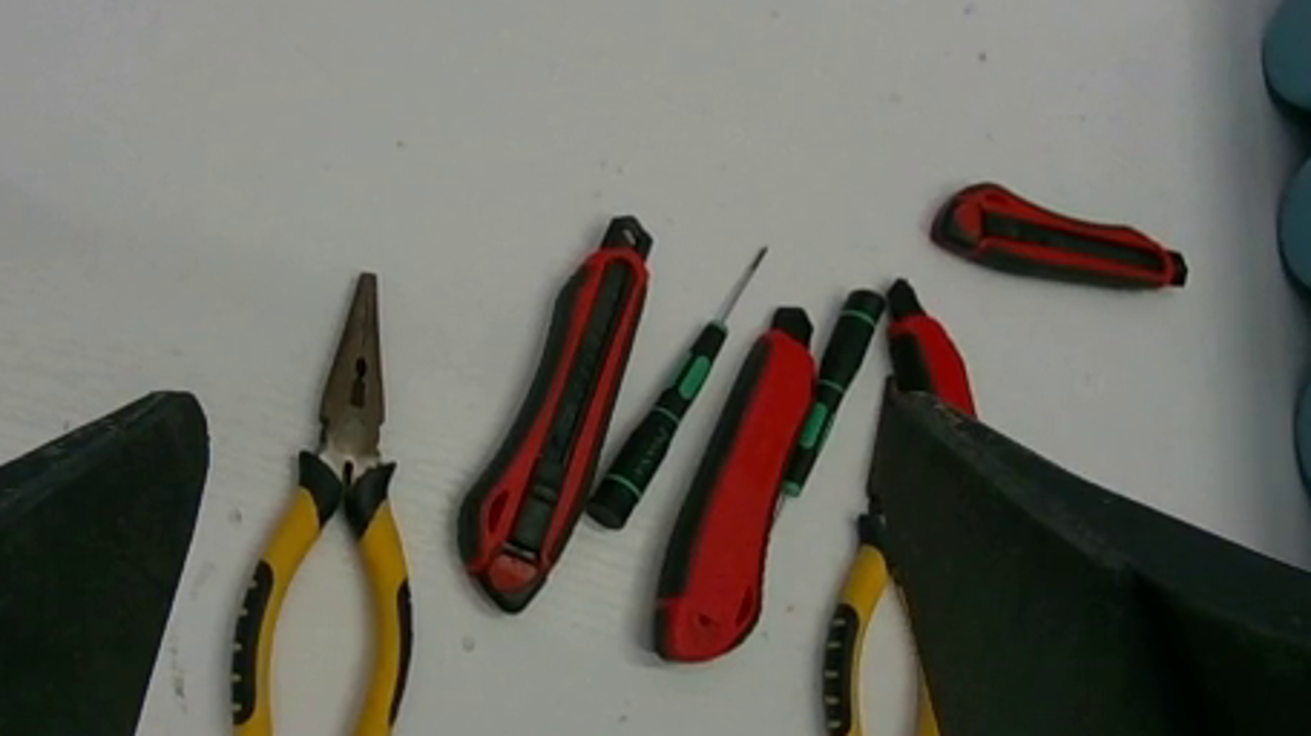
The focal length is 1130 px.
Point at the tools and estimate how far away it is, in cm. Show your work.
Position in the image: (562, 421)
Edge pixels: (484, 594), (646, 235)
Apparent size = √((646 − 484)² + (594 − 235)²) = 394 px
Physical size ≈ 15.2 cm
Depth = focal length × physical size / apparent size = 1130 × 15.2 / 394 = 43.6 cm
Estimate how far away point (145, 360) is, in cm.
37.1
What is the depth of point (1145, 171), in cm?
60.7
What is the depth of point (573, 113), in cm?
46.6
